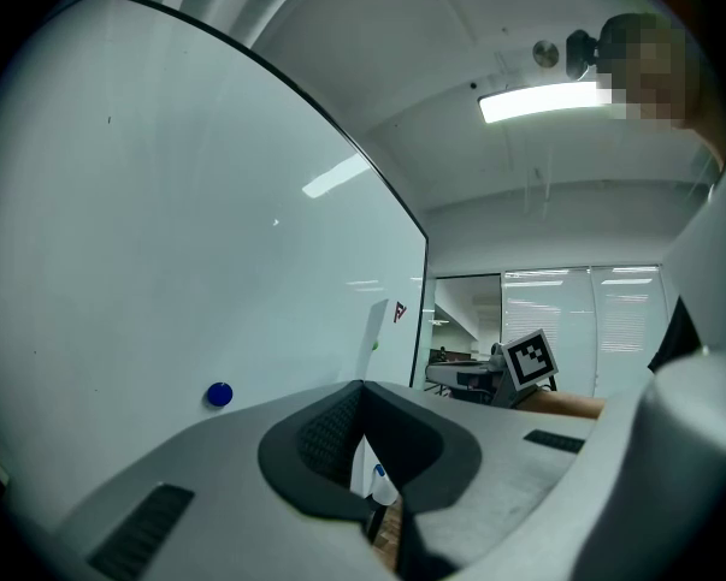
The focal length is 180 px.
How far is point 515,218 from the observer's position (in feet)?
6.544

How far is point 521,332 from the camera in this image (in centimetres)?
169.6

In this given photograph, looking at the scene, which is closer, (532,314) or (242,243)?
(242,243)

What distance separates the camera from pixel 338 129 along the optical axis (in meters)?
0.313

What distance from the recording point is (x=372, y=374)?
374mm

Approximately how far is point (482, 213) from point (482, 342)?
6.191ft

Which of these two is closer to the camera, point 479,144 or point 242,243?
point 242,243

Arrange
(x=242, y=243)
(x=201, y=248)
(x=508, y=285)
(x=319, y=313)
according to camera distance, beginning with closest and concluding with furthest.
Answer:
(x=201, y=248)
(x=242, y=243)
(x=319, y=313)
(x=508, y=285)

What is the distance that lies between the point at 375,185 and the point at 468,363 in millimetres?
430

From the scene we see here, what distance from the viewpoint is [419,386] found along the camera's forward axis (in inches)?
80.82

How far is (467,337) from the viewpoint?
2357 millimetres

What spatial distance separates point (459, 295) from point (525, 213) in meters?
1.529

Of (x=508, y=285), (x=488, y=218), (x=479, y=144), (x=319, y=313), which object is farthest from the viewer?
(x=488, y=218)

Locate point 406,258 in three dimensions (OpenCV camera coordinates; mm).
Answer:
(127, -96, 520)

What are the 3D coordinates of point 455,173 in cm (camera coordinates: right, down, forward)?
(124.1, -157.7, 205.3)

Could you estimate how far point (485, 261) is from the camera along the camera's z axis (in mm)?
2181

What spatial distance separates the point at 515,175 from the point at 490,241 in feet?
3.186

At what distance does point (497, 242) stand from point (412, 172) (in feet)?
4.962

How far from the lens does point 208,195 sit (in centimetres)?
15.6

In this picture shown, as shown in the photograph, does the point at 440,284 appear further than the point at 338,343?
Yes

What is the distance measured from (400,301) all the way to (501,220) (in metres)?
2.692

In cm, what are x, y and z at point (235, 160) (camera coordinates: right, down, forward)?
(-16.1, -16.5, 17.4)

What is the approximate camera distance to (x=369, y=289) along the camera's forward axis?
377 mm
